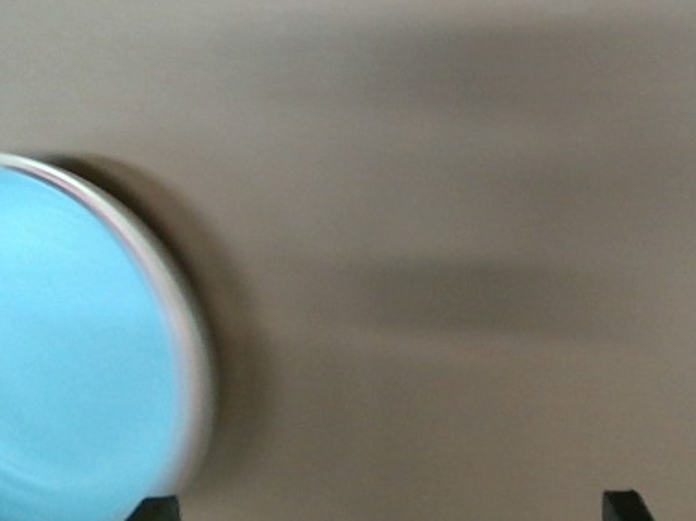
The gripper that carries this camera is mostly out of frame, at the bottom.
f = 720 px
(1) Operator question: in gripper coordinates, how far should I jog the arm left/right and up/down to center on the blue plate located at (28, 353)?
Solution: left: 209 millimeters; down: 25 millimeters
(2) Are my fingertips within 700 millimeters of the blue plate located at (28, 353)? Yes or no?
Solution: yes
